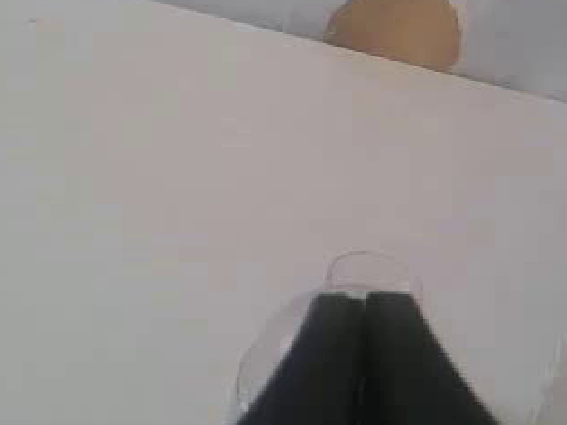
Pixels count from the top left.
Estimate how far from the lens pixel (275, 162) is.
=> It's roughly 53.1 centimeters from the lens.
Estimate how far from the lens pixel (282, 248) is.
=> It's roughly 46.2 centimeters from the lens.
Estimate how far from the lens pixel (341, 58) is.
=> It's roughly 68.1 centimeters from the lens.
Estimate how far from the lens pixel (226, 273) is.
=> It's roughly 43.8 centimeters from the lens.
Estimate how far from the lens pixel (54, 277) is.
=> It's roughly 41.3 centimeters from the lens.
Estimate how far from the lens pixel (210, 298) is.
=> It's roughly 42.2 centimeters from the lens.
